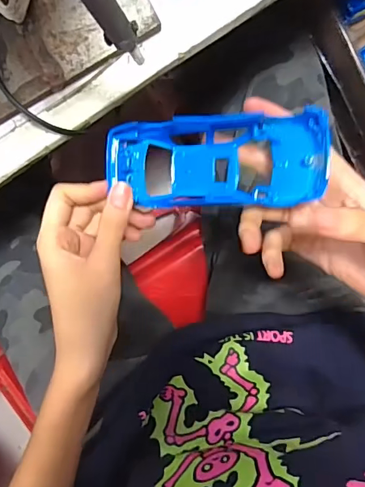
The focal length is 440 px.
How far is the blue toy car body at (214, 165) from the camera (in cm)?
27.8
